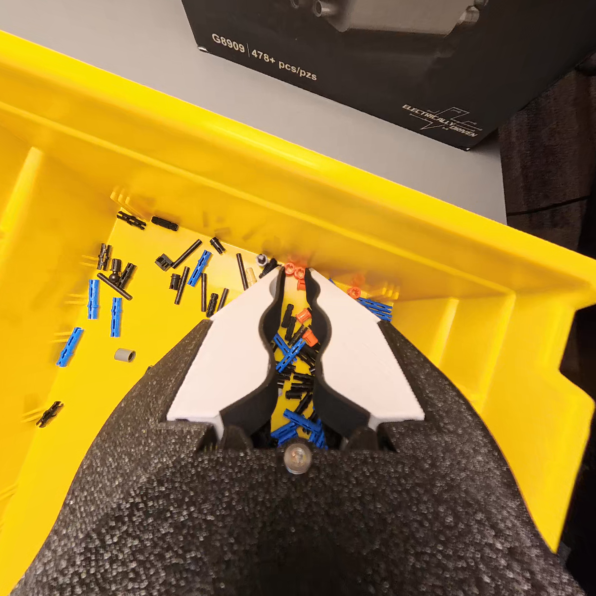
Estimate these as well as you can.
How far off is the surface at (33,476) from whoever took this picture? Give it in inches. A rough figure will do.
6
Tell me how far into the scene the surface at (483,29) sits, measured from the camera. Give it in inches. A rough figure will do.
4
camera to the surface at (205,204) distance pls
Give it in inches. A rough figure will do.
4
